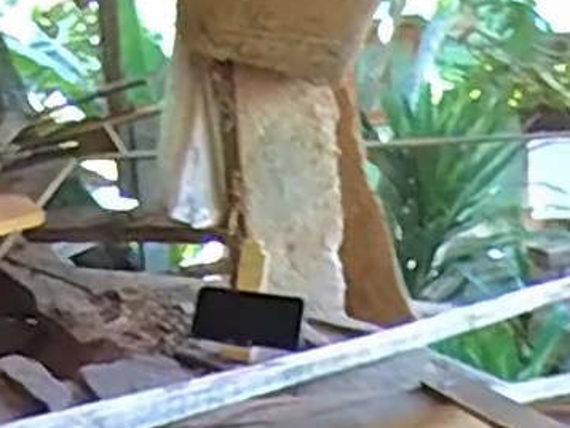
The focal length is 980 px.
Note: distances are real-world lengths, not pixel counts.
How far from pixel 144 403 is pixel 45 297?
127.1 centimetres

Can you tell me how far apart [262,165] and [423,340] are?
378mm

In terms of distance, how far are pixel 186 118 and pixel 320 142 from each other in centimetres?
21.0

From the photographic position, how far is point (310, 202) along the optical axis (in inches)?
60.43

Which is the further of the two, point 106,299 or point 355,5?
point 106,299

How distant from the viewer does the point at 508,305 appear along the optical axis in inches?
57.92

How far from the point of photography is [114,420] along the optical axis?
39.60 inches

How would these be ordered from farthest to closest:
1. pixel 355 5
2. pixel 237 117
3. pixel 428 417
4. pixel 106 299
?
1. pixel 106 299
2. pixel 237 117
3. pixel 355 5
4. pixel 428 417

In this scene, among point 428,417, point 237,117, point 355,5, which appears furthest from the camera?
point 237,117

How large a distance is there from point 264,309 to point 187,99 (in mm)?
340

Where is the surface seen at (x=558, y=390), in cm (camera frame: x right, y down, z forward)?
(29.4, 19.0, 105.7)

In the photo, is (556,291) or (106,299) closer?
(556,291)

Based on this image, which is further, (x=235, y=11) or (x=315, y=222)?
(x=315, y=222)

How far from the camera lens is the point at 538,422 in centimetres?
82.6

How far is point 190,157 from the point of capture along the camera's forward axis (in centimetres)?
148.0

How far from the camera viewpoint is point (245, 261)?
4.589 feet

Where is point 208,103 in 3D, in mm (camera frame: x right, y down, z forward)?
(-115, -167, 1474)

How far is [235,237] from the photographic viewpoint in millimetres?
1538

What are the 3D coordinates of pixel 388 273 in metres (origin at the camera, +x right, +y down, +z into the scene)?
(0.186, 0.107, 1.762)

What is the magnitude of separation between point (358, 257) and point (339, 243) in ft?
0.432

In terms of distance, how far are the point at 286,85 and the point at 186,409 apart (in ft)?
1.992

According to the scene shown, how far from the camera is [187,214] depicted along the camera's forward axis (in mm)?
1468

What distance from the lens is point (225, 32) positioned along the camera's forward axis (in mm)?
1349
